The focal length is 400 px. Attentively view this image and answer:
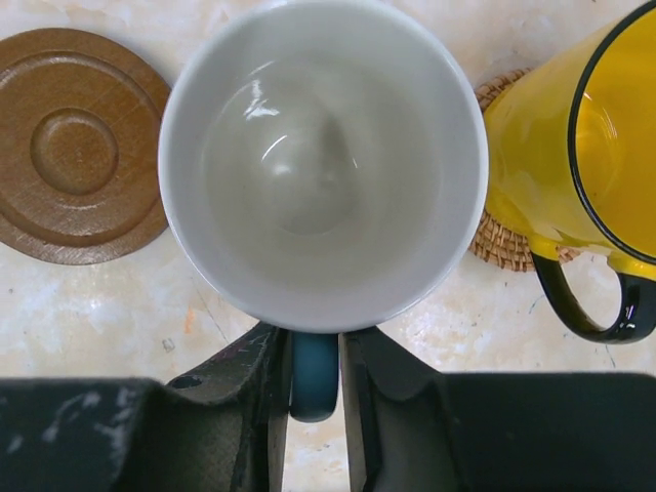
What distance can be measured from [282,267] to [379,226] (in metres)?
0.034

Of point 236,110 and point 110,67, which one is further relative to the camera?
point 110,67

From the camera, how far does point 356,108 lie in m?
0.128

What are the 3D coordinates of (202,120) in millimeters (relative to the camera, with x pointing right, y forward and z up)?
(-33, 106, 34)

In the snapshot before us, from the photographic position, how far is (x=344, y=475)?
23.2cm

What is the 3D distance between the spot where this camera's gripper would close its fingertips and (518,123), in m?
0.106

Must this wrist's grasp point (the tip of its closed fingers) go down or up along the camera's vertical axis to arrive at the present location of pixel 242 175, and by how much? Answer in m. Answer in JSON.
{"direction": "up", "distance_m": 0.044}

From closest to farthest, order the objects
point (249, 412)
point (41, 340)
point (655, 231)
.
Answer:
point (249, 412)
point (655, 231)
point (41, 340)

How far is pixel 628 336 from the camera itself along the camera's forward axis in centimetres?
14.4

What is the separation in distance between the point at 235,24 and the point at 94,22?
0.142m

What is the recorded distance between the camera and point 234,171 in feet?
0.408

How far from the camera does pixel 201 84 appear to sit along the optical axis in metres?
0.099

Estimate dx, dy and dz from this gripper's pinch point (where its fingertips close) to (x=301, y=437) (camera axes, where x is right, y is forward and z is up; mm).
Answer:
(-11, 77, -86)

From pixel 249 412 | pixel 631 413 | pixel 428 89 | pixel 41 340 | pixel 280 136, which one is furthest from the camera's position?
pixel 41 340

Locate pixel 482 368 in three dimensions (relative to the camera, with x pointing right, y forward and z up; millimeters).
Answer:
(89, 230, -69)

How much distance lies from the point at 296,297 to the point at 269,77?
6.4cm

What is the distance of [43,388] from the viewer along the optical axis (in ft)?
0.108

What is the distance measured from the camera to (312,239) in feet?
0.444

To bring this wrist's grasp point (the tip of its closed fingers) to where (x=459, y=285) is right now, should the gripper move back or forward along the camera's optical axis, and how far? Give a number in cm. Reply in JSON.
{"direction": "forward", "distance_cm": 7.3}

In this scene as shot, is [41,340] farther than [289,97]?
Yes

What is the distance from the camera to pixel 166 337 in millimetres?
212

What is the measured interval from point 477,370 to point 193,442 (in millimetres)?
215

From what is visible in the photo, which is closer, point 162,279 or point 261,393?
point 261,393

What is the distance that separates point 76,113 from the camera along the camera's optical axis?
18.8cm

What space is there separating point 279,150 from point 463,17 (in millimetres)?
138

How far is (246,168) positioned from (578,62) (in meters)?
0.112

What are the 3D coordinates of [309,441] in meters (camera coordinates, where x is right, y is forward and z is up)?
(-0.011, 0.227, -0.109)
